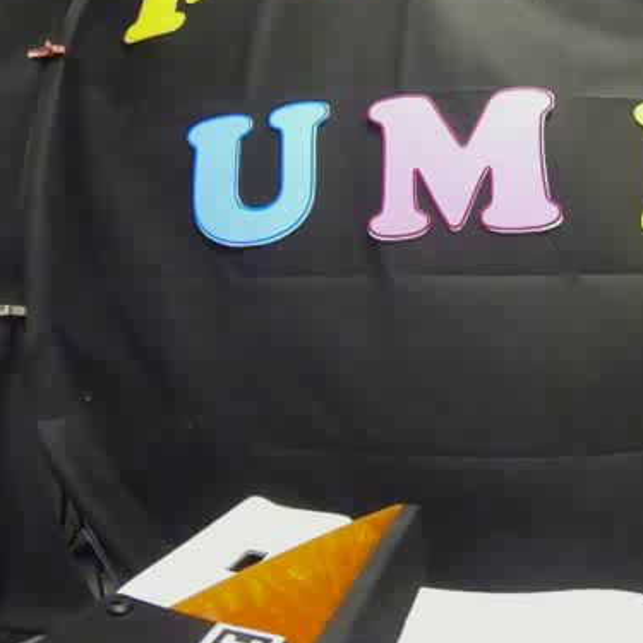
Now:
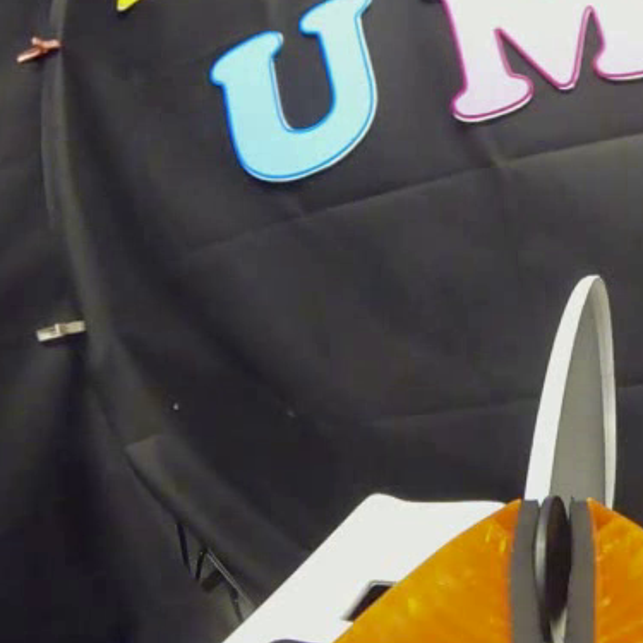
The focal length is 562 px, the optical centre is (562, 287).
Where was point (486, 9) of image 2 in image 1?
[411, 150]
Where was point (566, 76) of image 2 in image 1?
[457, 220]
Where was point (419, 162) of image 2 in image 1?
[333, 258]
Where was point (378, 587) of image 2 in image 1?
[251, 556]
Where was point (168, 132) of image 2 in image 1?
[142, 173]
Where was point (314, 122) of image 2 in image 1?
[261, 204]
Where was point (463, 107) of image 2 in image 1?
[376, 226]
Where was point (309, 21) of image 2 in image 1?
[277, 117]
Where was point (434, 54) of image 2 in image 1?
[364, 176]
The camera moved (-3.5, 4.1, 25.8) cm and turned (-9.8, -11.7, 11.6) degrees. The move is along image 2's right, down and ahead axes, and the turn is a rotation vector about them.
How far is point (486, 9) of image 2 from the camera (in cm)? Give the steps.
Same point in image 1: (411, 150)
Lens distortion: too large to triangulate
Depth ≈ 73.0 cm
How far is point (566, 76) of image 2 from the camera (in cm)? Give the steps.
Same point in image 1: (457, 220)
Lens distortion: too large to triangulate
Depth ≈ 72.8 cm
